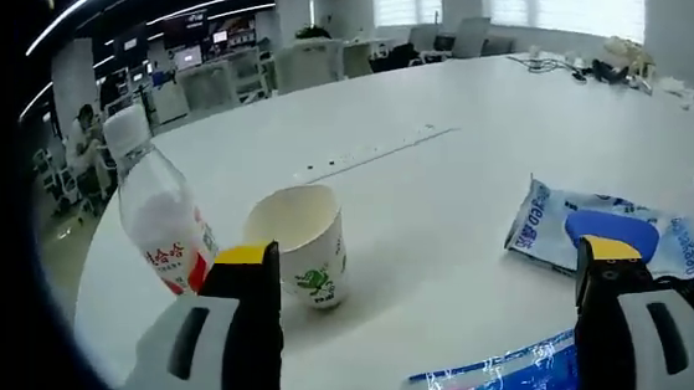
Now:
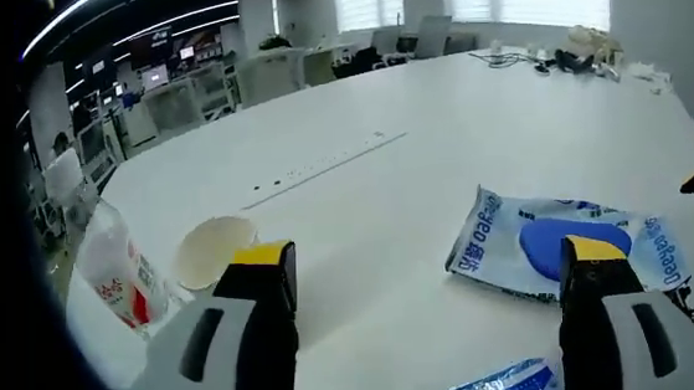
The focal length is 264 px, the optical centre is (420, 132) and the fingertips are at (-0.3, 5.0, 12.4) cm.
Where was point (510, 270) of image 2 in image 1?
[558, 250]
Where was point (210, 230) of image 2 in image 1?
[282, 201]
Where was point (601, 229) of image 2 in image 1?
[633, 223]
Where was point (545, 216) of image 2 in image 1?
[586, 208]
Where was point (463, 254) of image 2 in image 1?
[520, 234]
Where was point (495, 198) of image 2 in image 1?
[545, 188]
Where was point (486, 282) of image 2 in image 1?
[539, 259]
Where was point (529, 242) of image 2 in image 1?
[573, 229]
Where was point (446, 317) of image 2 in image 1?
[504, 289]
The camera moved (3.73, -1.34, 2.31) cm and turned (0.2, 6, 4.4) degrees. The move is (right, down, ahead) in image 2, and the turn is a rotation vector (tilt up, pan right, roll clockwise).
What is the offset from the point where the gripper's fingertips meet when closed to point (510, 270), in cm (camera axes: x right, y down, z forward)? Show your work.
In image 1: (558, 250)
Lens distortion: noticeable, but triangulation still works here
Corrected for the turn = (558, 250) rotated by (-0.2, -6, -4.4) degrees = (533, 236)
Shift in y = 236 - 270 = -34 px
Pixels from centre = 236 - 132 = 104 px
Depth = (focal length * move down - pixels from centre * move ahead) / shift = (264 * (-1.34) - 104 * 2.31) / (-34) = (-353.76 - 240.24) / (-34) = -594 / (-34) = 17.5 cm
Right of the camera: about 7.0 cm
Down from the camera: about 10.6 cm
From the fingertips = (right, down, depth) - fingertips = (7.0, 10.6, 17.5) - (-0.3, 5.0, 12.4) = (7.3, 5.6, 5.1) cm
Is that point where the fingertips would close? no
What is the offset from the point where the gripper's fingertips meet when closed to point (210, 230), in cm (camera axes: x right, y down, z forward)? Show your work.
In image 1: (282, 201)
Lens distortion: too large to triangulate
Estimated depth: about 13.8 cm
Right of the camera: about -15.6 cm
Down from the camera: about 7.2 cm
From the fingertips = (right, down, depth) - fingertips = (-15.6, 7.2, 13.8) - (-0.3, 5.0, 12.4) = (-15.3, 2.2, 1.4) cm
Is that point where the fingertips would close? no
